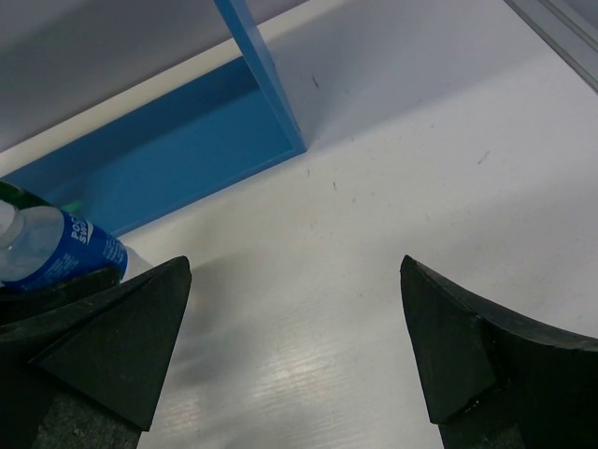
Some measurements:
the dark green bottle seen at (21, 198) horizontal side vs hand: left
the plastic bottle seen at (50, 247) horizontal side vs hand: left
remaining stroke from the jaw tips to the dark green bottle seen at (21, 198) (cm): 20.3
